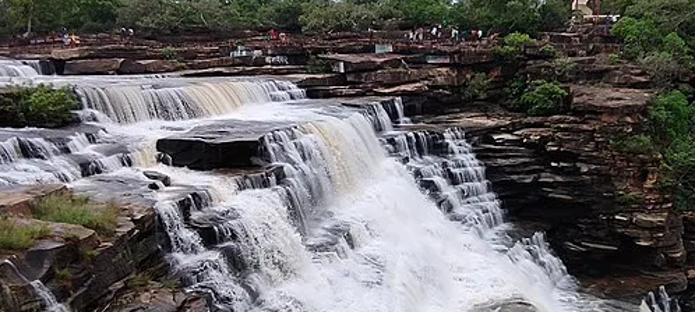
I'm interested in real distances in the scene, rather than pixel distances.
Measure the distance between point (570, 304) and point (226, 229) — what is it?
728 cm

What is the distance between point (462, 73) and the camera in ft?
62.7

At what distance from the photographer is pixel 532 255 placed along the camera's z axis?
13.3 meters

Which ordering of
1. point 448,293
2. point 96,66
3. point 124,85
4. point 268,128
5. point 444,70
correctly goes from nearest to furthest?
point 448,293
point 268,128
point 124,85
point 444,70
point 96,66

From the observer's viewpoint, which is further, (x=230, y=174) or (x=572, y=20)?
(x=572, y=20)

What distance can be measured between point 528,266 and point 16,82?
13.3 metres

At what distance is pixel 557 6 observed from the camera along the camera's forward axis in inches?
1127

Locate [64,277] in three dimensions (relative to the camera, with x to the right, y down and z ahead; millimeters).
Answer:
(-2759, 1241, 6481)

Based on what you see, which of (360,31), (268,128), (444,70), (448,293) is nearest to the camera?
(448,293)

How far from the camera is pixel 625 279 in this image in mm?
13312

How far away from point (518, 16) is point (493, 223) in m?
16.0

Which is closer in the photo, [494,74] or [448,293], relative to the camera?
[448,293]

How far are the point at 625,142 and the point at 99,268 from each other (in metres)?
12.1

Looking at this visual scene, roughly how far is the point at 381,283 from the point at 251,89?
8.60 metres

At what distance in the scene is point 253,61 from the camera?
883 inches

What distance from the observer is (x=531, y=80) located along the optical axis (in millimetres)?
17978

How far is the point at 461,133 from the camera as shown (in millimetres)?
15597

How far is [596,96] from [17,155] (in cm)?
1289

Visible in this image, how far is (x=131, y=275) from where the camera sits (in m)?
7.49

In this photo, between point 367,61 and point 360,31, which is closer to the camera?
point 367,61

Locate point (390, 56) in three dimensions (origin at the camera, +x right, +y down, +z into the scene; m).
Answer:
(1.55, -3.30, 20.66)

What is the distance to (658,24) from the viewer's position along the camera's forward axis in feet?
71.1

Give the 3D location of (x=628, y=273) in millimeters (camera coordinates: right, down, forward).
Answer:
(6730, 2796, 13509)
